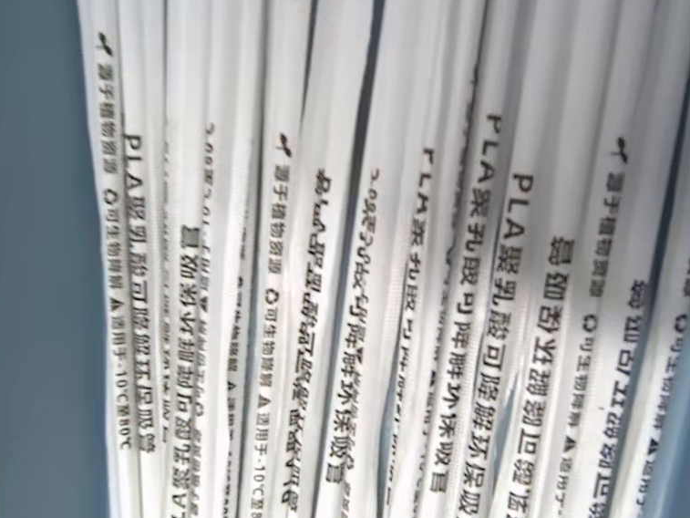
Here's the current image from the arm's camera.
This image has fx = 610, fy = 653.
> Find the depth of the box at 15,233.
About 160 mm
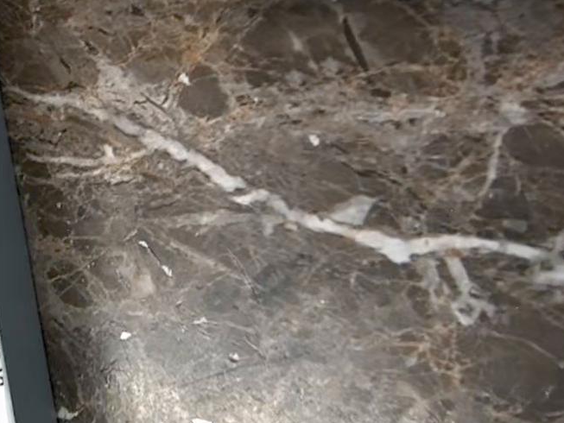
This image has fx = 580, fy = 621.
> Find the depth of point 511,129.
About 200 mm
